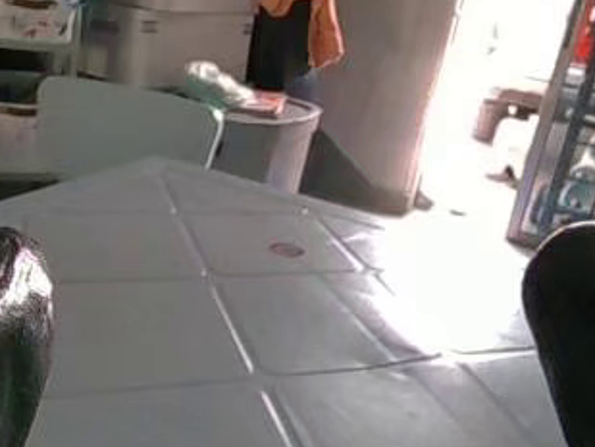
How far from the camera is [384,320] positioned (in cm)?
44.3

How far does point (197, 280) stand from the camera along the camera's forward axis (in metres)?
0.444

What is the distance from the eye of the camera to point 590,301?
9.0 cm

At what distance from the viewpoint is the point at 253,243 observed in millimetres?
518

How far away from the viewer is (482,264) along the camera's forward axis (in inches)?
22.98

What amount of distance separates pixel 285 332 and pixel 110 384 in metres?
0.109

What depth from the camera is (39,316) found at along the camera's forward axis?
0.093m

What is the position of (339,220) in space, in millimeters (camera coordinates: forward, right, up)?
(608, 32, 2)

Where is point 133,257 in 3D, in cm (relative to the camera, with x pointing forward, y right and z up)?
(45.9, -9.8, -2.0)

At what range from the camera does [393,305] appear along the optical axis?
468mm

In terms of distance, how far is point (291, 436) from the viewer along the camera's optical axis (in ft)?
1.029

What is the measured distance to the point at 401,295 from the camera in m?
0.488

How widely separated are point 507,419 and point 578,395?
287mm

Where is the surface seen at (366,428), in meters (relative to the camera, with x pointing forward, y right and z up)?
(0.331, 0.029, -0.087)

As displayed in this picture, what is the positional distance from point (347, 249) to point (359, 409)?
214 millimetres
